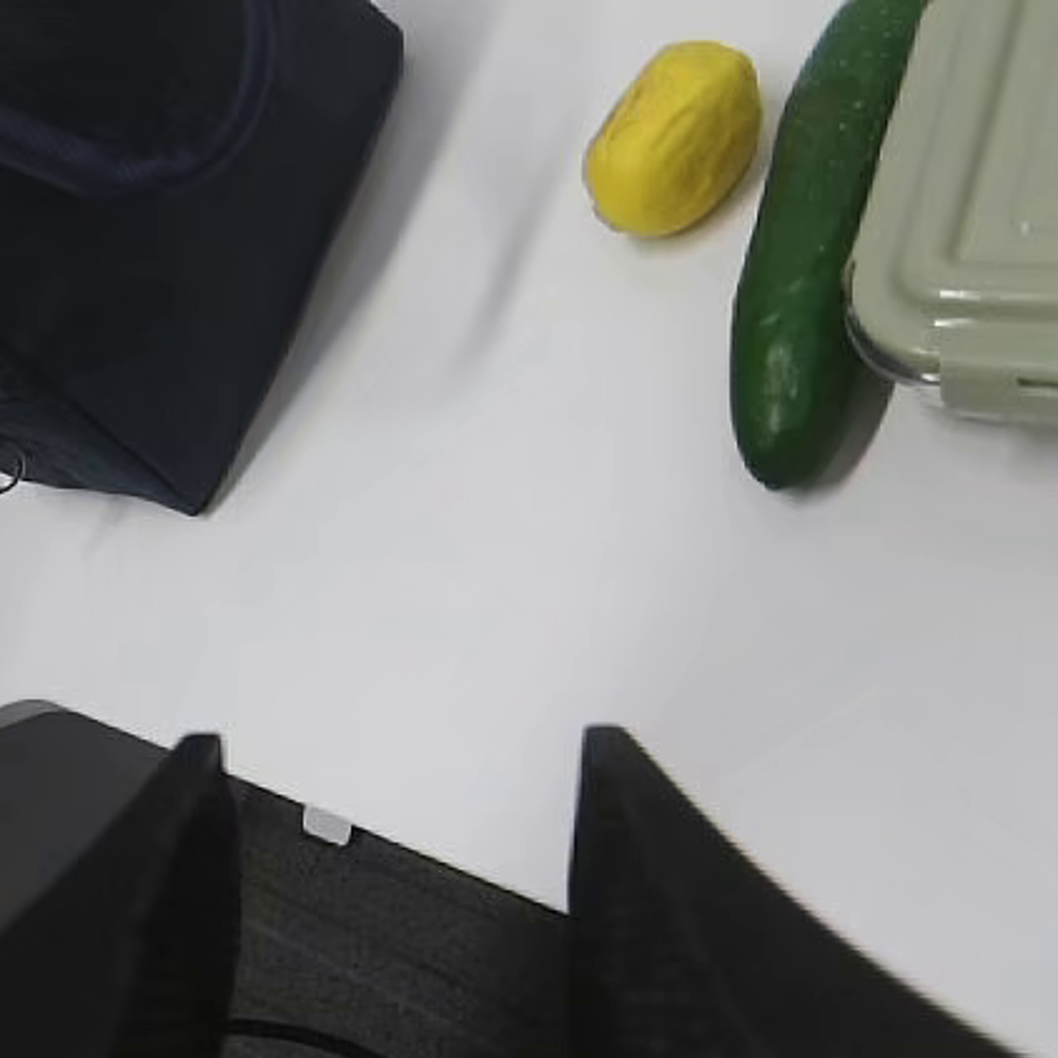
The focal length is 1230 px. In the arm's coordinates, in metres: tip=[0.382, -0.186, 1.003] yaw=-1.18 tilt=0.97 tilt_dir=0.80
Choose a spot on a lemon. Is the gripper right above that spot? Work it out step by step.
Lemon: at (675, 144)
Going straight down, the gripper lands at: (849, 994)
Offset right in the picture ≈ -0.008 m
Offset up in the picture ≈ 0.257 m
Picture right, in the arm's axes = (cos(yaw), sin(yaw)) = (cos(-1.18), sin(-1.18)) = (0.381, -0.925)
Picture up, in the arm's axes = (-sin(yaw), cos(yaw)) = (0.925, 0.381)
Move = offset right * picture right + offset up * picture up = -0.008 * (0.381, -0.925) + 0.257 * (0.925, 0.381) = (0.235, 0.105) m
New position = tip + move = (0.382, -0.186) + (0.235, 0.105) = (0.617, -0.081) m
Length of the move = sqrt(0.235^2 + 0.105^2) = 0.257 m
Lined up (within 0.02 m)? 0.257 >= 0.02, so no
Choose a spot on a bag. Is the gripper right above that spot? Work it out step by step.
Bag: at (38, 224)
Going straight down, the gripper lands at: (849, 994)
Offset right in the picture ≈ -0.191 m
Offset up in the picture ≈ 0.235 m
Picture right, in the arm's axes = (cos(yaw), sin(yaw)) = (cos(-1.18), sin(-1.18)) = (0.381, -0.925)
Picture up, in the arm's axes = (-sin(yaw), cos(yaw)) = (0.925, 0.381)
Move = offset right * picture right + offset up * picture up = -0.191 * (0.381, -0.925) + 0.235 * (0.925, 0.381) = (0.145, 0.266) m
New position = tip + move = (0.382, -0.186) + (0.145, 0.266) = (0.527, 0.080) m
Length of the move = sqrt(0.145^2 + 0.266^2) = 0.303 m
Lined up (within 0.02 m)? 0.303 >= 0.02, so no
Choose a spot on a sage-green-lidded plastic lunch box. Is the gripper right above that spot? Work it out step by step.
Sage-green-lidded plastic lunch box: at (1026, 269)
Going straight down, the gripper lands at: (849, 994)
Offset right in the picture ≈ 0.076 m
Offset up in the picture ≈ 0.156 m
Picture right, in the arm's axes = (cos(yaw), sin(yaw)) = (cos(-1.18), sin(-1.18)) = (0.381, -0.925)
Picture up, in the arm's axes = (-sin(yaw), cos(yaw)) = (0.925, 0.381)
Move = offset right * picture right + offset up * picture up = 0.076 * (0.381, -0.925) + 0.156 * (0.925, 0.381) = (0.173, -0.011) m
New position = tip + move = (0.382, -0.186) + (0.173, -0.011) = (0.555, -0.197) m
Length of the move = sqrt(0.173^2 + (-0.011)^2) = 0.173 m
Lined up (within 0.02 m)? 0.173 >= 0.02, so no
